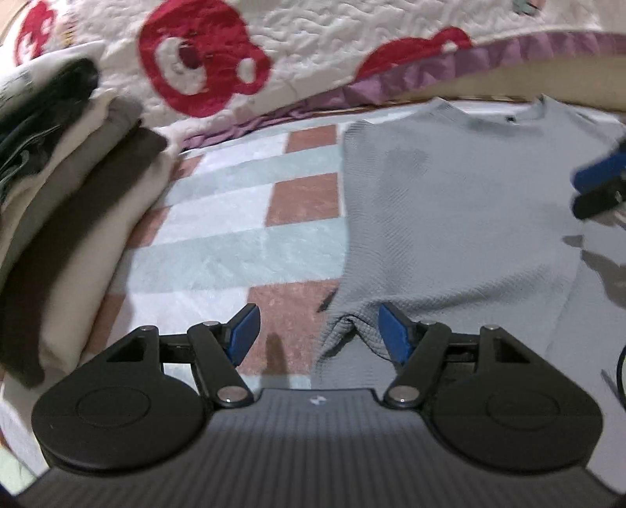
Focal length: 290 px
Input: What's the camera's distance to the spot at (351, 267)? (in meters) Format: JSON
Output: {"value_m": 0.19}
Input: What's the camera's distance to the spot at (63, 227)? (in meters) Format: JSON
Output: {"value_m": 0.20}
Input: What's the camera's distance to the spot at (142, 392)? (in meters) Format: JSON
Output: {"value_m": 0.05}
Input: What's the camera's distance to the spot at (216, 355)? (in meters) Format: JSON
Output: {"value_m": 0.08}
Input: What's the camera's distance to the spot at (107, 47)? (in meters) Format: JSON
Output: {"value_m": 0.33}
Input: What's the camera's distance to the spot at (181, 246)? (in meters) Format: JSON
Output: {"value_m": 0.27}
